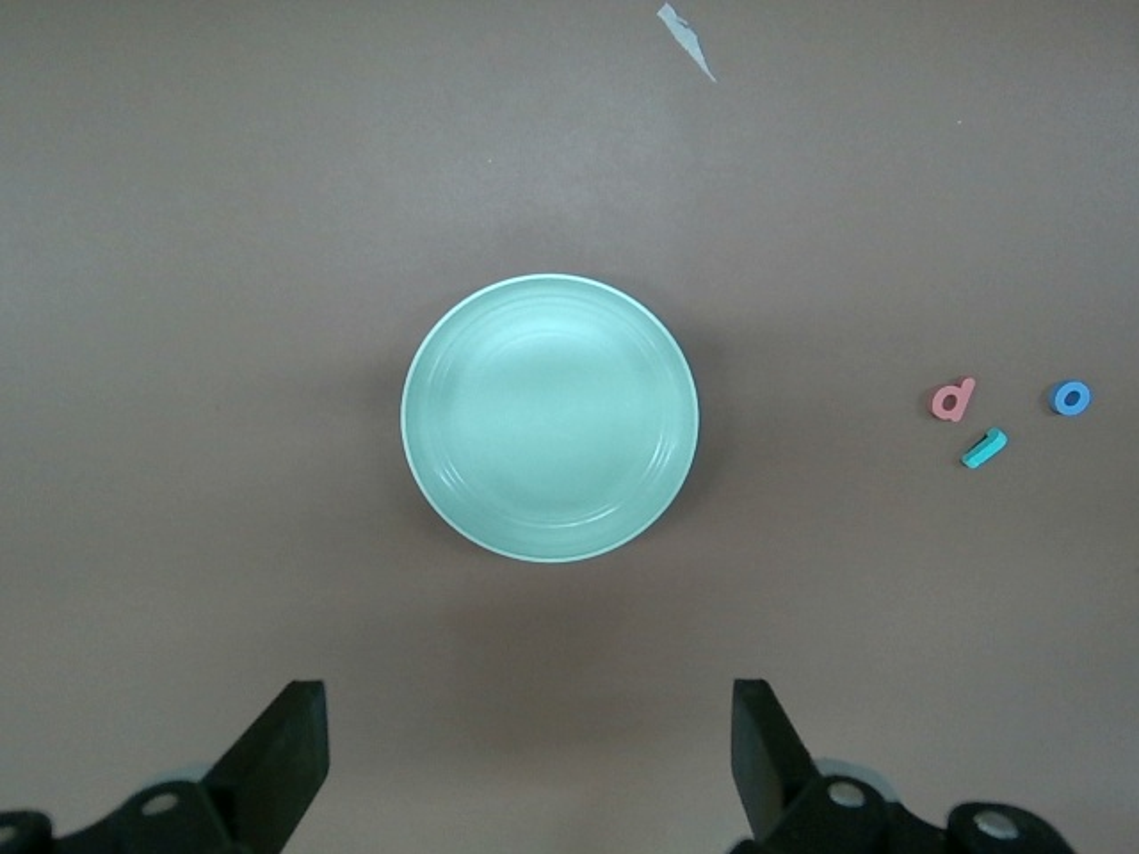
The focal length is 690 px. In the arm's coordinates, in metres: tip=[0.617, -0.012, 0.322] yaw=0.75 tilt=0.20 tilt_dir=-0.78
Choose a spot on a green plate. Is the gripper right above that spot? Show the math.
Green plate: at (552, 426)
Spot straight below the gripper: (555, 394)
Offset right in the picture ≈ -0.003 m
Offset up in the picture ≈ -0.023 m
Picture right, in the arm's axes = (cos(yaw), sin(yaw)) = (cos(0.75), sin(0.75)) = (0.732, 0.682)
Picture up, in the arm's axes = (-sin(yaw), cos(yaw)) = (-0.682, 0.732)
Move = offset right * picture right + offset up * picture up = -0.003 * (0.732, 0.682) + (-0.023) * (-0.682, 0.732) = (0.013, -0.019) m
Target = tip + move = (0.617, -0.012) + (0.013, -0.019) = (0.630, -0.031) m
Length of the move = sqrt(0.013^2 + (-0.019)^2) = 0.023 m
Lined up (within 0.02 m)? 0.023 >= 0.02, so no
